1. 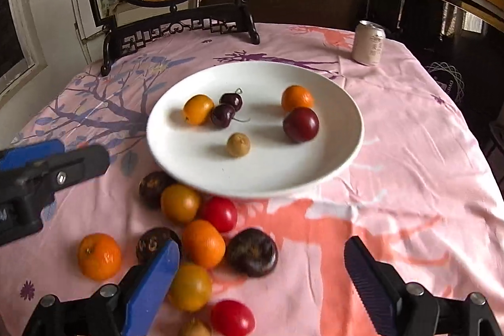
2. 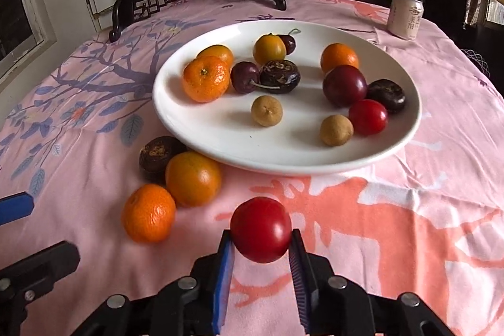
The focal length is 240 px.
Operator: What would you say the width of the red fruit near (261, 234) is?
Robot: ~2.9cm
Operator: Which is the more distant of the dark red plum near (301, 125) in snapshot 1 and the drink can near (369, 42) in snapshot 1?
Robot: the drink can
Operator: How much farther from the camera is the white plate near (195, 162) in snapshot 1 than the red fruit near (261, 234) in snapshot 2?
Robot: 14.9cm
